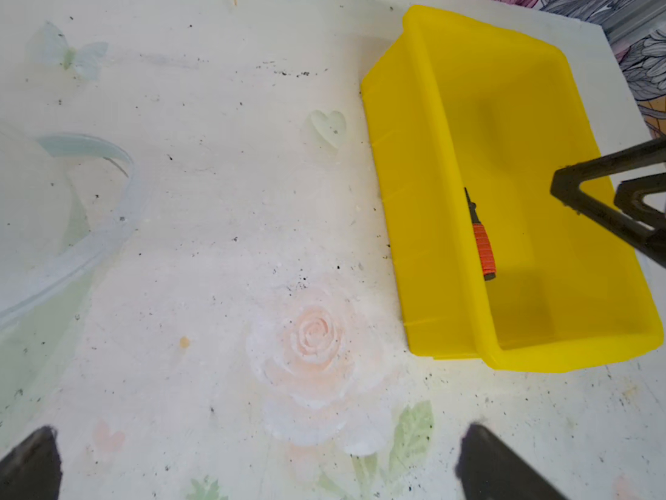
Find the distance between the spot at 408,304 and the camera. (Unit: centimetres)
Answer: Roughly 31.3 centimetres
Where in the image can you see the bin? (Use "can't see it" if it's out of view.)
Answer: 420,197
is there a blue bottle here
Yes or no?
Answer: No
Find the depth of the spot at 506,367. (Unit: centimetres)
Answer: Roughly 25.6 centimetres
